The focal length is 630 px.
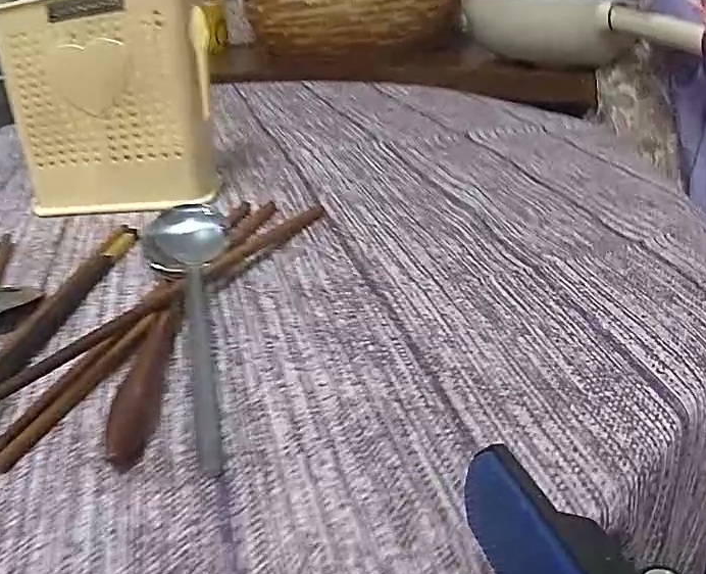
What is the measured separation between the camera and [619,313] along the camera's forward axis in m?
0.274

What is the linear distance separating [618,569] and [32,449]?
0.195 meters

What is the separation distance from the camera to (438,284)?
0.302 m

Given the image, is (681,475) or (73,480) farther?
(681,475)

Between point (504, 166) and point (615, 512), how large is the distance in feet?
1.054

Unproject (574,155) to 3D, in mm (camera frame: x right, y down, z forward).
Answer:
(186, -104, 487)

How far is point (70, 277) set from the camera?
305 millimetres

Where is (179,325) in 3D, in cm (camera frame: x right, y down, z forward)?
(-7.7, 1.7, 27.0)

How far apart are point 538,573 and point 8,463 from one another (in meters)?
0.179

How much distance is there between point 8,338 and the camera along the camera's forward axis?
26.5 cm

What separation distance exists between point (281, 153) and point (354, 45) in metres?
0.496

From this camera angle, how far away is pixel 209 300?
0.293m

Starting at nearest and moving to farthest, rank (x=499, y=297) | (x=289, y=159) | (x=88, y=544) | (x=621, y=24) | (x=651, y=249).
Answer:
(x=88, y=544), (x=499, y=297), (x=651, y=249), (x=289, y=159), (x=621, y=24)

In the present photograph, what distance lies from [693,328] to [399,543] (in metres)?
0.177

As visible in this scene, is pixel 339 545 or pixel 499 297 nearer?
pixel 339 545

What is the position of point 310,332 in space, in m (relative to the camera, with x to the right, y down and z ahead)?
(-0.018, 0.019, 0.269)

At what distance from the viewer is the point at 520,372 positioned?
241 mm

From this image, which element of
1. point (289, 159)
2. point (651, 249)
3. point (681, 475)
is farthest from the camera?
point (289, 159)

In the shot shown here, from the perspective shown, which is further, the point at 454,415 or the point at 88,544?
the point at 454,415

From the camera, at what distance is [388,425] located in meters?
0.215

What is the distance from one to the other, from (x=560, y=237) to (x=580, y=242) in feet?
0.042

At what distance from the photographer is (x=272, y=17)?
3.028 feet

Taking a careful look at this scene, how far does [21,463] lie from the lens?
19.2cm
